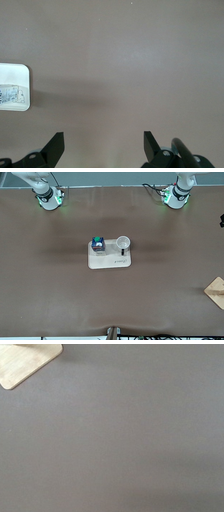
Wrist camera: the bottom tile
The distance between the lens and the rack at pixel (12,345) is 618 mm.
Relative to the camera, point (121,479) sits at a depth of 636 mm.
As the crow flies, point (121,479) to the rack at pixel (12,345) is 384 mm.
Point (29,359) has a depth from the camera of 619 mm.
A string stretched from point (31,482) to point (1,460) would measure 88 mm.
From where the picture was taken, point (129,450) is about 634 mm away.
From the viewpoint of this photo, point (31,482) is 636 mm away.
